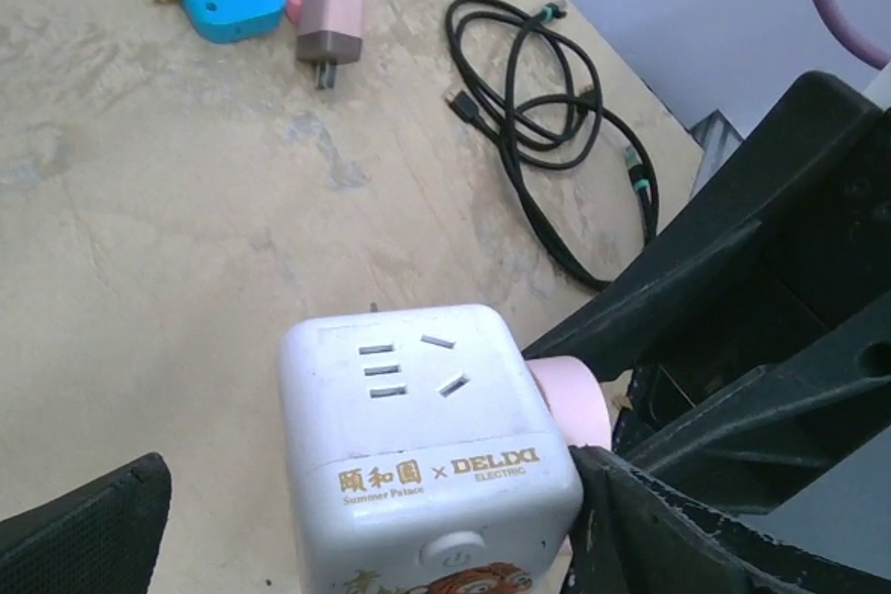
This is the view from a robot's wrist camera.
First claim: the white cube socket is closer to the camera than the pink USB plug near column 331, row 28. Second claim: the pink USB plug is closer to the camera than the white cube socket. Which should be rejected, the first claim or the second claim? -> the second claim
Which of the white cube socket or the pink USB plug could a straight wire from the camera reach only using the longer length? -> the pink USB plug
